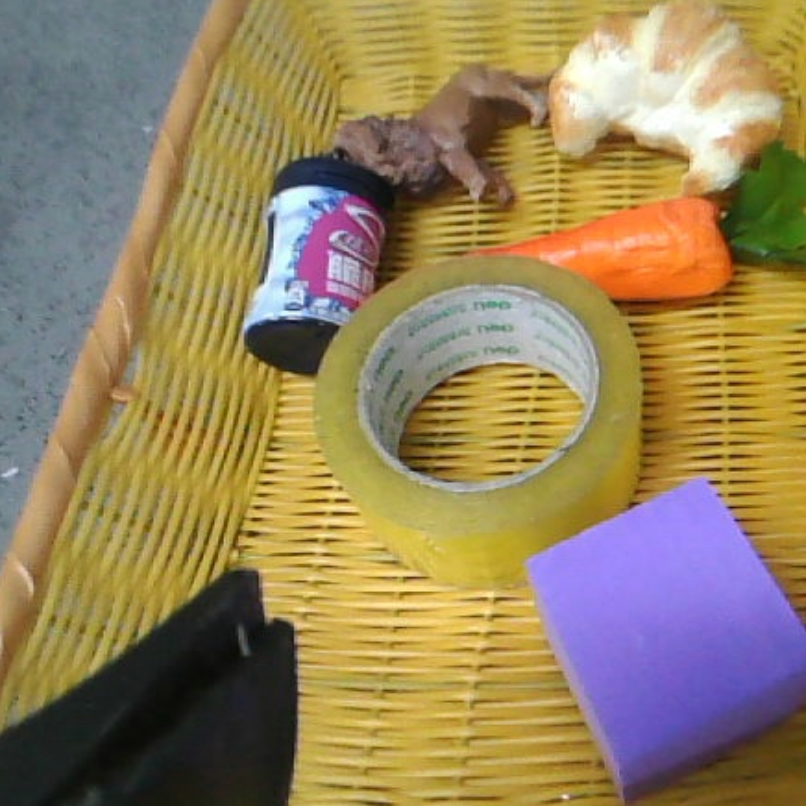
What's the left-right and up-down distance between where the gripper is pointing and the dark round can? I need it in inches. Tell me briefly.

3.3 inches to the left and 0.4 inches up.

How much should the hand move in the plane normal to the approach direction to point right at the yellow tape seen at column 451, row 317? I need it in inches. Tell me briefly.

Move 1.4 inches to the left and 1.0 inches down.

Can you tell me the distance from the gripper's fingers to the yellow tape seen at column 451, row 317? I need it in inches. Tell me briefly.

About 8.8 inches straight-line.

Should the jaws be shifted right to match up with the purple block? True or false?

true

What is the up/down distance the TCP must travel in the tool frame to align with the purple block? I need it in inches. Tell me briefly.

Target offset 2.9 inches down.

